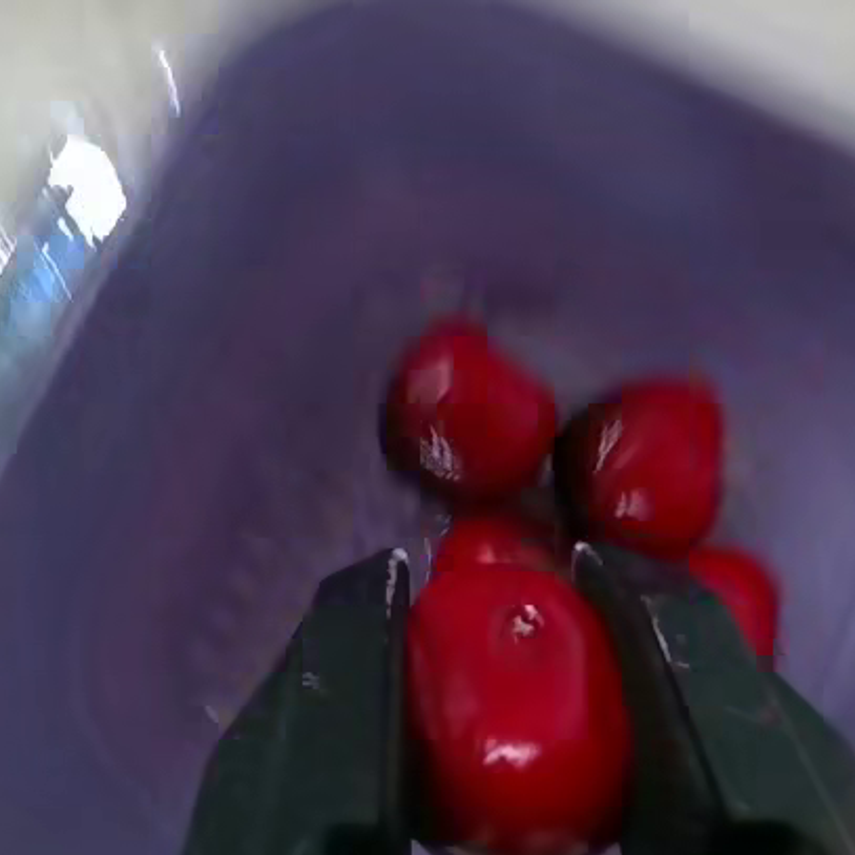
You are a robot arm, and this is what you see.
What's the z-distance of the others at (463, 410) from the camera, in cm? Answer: 13.9 cm
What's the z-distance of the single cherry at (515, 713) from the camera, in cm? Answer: 7.1 cm
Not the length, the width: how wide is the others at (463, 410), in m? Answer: 0.031 m
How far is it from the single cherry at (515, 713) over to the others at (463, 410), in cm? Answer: 7.6 cm
